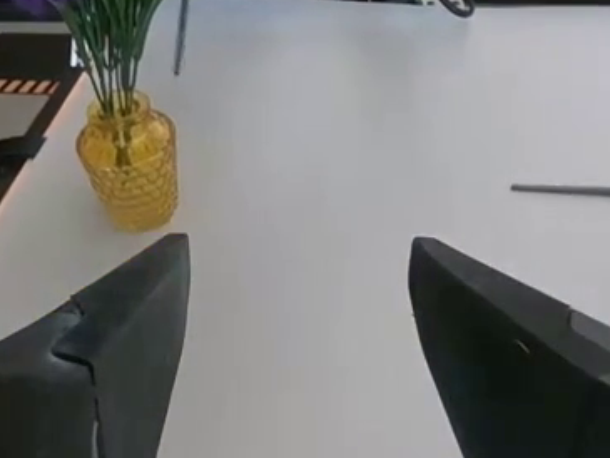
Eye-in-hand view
The yellow vase at 126,142 sits 39.0 cm from the camera.
The yellow vase at 126,142 is roughly 6.5 cm across.
